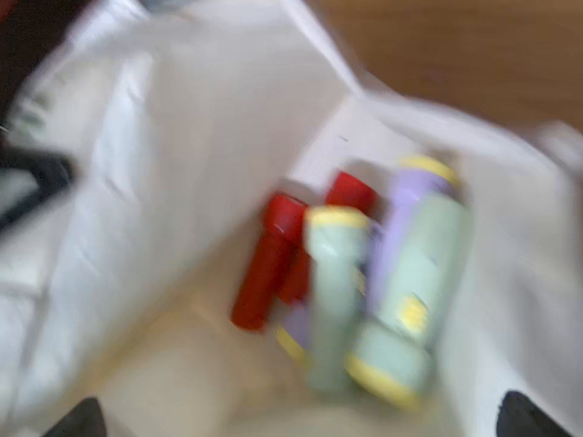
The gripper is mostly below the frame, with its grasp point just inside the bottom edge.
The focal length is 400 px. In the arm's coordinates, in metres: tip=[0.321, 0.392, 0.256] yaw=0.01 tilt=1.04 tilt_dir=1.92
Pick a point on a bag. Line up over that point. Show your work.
Bag: at (199, 94)
Spot straight below the gripper: (465, 422)
Gap right in the picture ≈ -0.081 m
Gap up in the picture ≈ 0.151 m
Picture right, in the arm's axes = (cos(yaw), sin(yaw)) = (cos(0.01), sin(0.01)) = (1.000, 0.010)
Picture up, in the arm's axes = (-sin(yaw), cos(yaw)) = (-0.010, 1.000)
Move = gap right × picture right + gap up × picture up = -0.081 × (1.000, 0.010) + 0.151 × (-0.010, 1.000) = (-0.083, 0.150) m
Goal = tip + move = (0.321, 0.392) + (-0.083, 0.150) = (0.238, 0.542) m
Length of the move = √((-0.083)² + 0.150²) = 0.171 m
Lined up already (within 0.02 m)? 0.171 ≥ 0.02, so no
